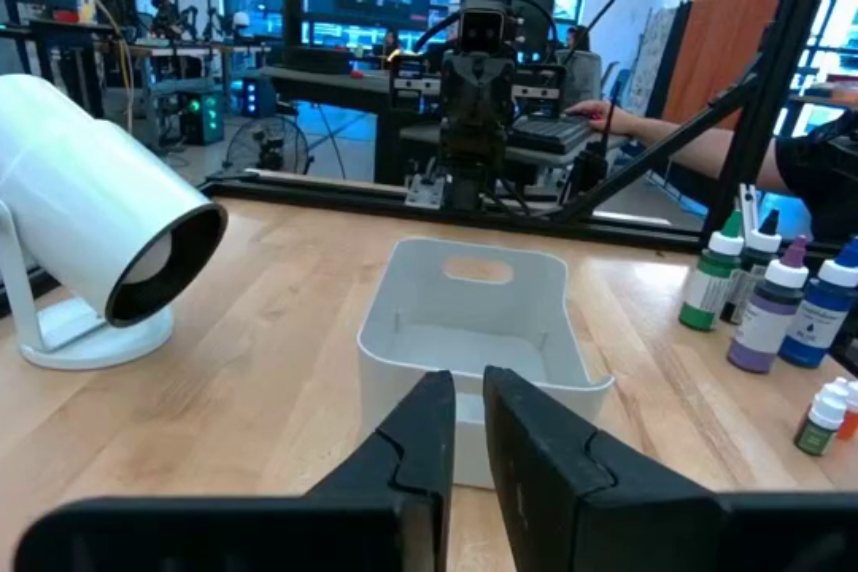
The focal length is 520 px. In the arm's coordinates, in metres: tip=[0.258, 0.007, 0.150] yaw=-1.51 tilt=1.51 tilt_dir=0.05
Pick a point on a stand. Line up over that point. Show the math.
Stand: at (69, 340)
Spot straight below the gripper: below the image
Error right in the image ≈ -0.249 m
Error up in the image ≈ 0.234 m
Image right, in the arm's axes = (cos(yaw), sin(yaw)) = (cos(-1.51), sin(-1.51)) = (0.061, -0.998)
Image up, in the arm's axes = (-sin(yaw), cos(yaw)) = (0.998, 0.061)
Move = error right × image right + error up × image up = -0.249 × (0.061, -0.998) + 0.234 × (0.998, 0.061) = (0.218, 0.263) m
Target = tip + move = (0.258, 0.007) + (0.218, 0.263) = (0.476, 0.270) m
Distance to move = √(0.218² + 0.263²) = 0.342 m
Already lined up (within 0.02 m)? 0.342 ≥ 0.02, so no
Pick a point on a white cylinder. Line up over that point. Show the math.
White cylinder: at (104, 205)
Spot straight below the gripper: below the image
Error right in the image ≈ -0.200 m
Error up in the image ≈ 0.218 m
Image right, in the arm's axes = (cos(yaw), sin(yaw)) = (cos(-1.51), sin(-1.51)) = (0.061, -0.998)
Image up, in the arm's axes = (-sin(yaw), cos(yaw)) = (0.998, 0.061)
Move = error right × image right + error up × image up = -0.200 × (0.061, -0.998) + 0.218 × (0.998, 0.061) = (0.205, 0.213) m
Target = tip + move = (0.258, 0.007) + (0.205, 0.213) = (0.463, 0.220) m
Distance to move = √(0.205² + 0.213²) = 0.296 m
Already lined up (within 0.02 m)? 0.296 ≥ 0.02, so no
